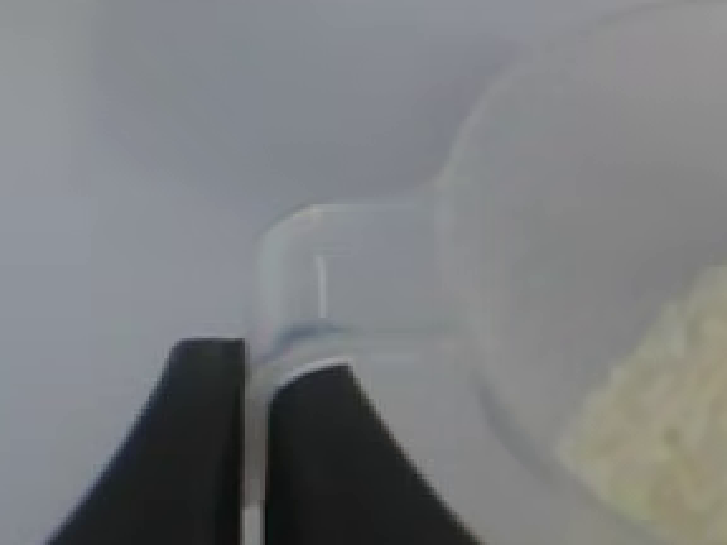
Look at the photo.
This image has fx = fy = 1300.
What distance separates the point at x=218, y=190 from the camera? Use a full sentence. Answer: The distance from the camera to the point at x=218, y=190 comes out to 429 millimetres.
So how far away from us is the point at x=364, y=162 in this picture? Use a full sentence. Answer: The z-distance from the camera to the point at x=364, y=162 is 442 millimetres.
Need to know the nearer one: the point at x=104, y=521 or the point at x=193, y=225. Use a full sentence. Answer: Measured from the camera, the closer of the point at x=104, y=521 and the point at x=193, y=225 is the point at x=104, y=521.
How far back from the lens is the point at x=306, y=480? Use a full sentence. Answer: The distance from the camera to the point at x=306, y=480 is 95 millimetres.
